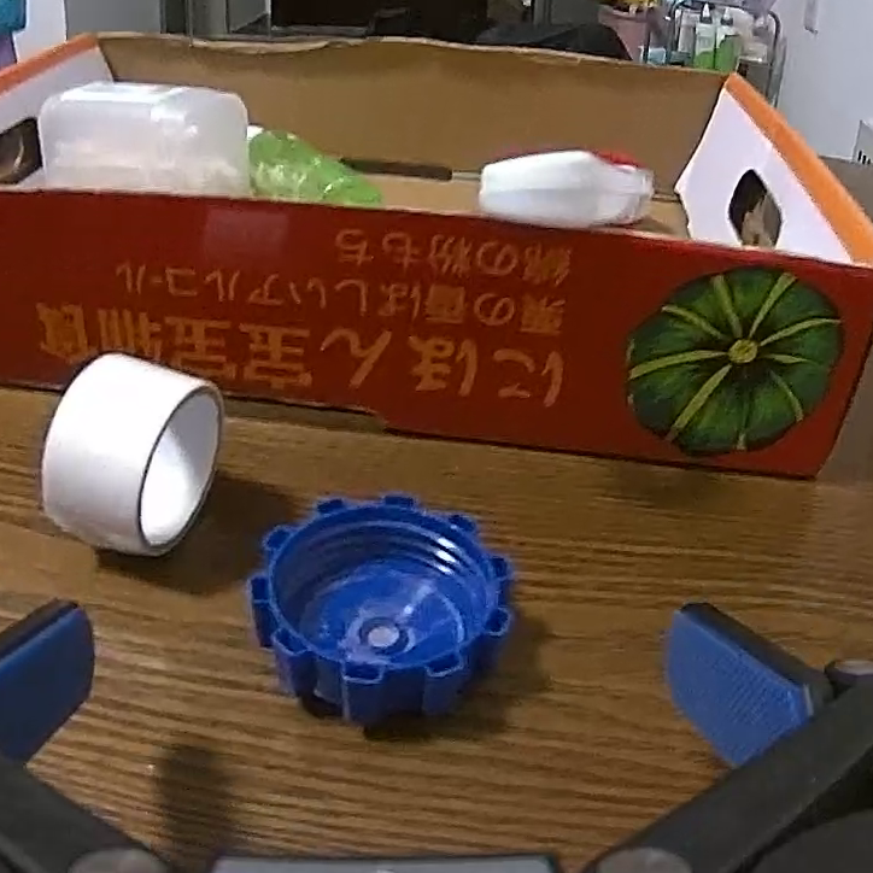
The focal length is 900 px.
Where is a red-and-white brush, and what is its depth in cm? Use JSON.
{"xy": [570, 187], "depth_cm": 18.3}
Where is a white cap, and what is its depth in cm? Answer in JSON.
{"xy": [133, 452], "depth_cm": 18.7}
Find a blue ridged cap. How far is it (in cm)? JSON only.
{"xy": [380, 630], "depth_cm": 18.9}
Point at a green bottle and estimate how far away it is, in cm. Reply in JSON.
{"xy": [305, 169], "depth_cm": 36.0}
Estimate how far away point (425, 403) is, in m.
0.250
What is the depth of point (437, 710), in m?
0.172
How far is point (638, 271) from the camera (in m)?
0.216
